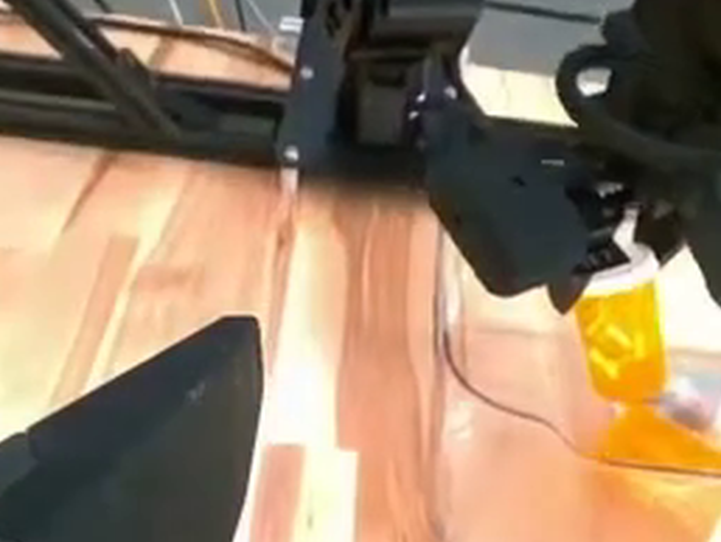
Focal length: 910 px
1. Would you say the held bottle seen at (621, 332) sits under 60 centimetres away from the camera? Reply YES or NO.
YES.
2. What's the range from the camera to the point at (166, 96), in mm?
571 millimetres.
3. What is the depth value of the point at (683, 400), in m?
0.429 metres.
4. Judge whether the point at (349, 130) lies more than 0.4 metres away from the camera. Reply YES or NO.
YES.
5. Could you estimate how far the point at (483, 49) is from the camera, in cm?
251.1 centimetres.
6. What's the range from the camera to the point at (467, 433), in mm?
437 millimetres.
